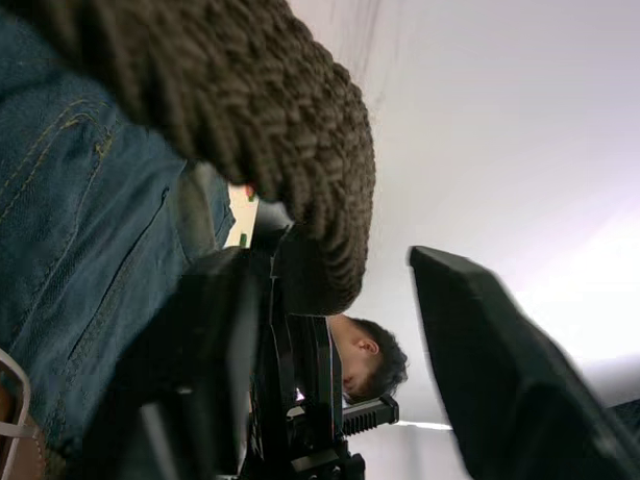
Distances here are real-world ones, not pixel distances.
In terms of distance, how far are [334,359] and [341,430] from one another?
0.099 ft

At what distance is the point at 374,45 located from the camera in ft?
2.078

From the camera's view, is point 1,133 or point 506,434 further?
point 1,133

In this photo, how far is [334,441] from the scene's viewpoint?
0.163 m

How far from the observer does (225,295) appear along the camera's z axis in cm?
6.9

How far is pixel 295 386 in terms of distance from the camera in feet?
0.542

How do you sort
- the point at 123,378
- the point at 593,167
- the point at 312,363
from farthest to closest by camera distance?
the point at 593,167 > the point at 312,363 > the point at 123,378

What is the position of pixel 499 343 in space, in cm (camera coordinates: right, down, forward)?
(2.8, 1.6, 6.4)

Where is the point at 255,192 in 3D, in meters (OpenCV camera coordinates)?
(-0.010, -0.008, 0.065)

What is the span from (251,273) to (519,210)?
2.932ft

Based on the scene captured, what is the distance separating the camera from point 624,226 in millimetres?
862

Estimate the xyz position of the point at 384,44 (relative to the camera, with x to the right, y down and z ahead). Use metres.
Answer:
(0.097, -0.300, 0.629)

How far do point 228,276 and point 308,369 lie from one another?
0.101m

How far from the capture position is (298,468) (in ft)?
0.517

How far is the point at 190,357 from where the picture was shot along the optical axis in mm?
60

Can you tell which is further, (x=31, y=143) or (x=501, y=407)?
(x=31, y=143)

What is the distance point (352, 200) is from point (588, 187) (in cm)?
92.2

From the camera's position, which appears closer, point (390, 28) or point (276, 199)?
point (276, 199)

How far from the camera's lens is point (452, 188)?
32.89 inches

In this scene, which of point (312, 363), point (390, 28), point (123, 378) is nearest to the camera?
point (123, 378)

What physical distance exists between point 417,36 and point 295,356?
0.584m

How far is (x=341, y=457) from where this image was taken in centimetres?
16.1
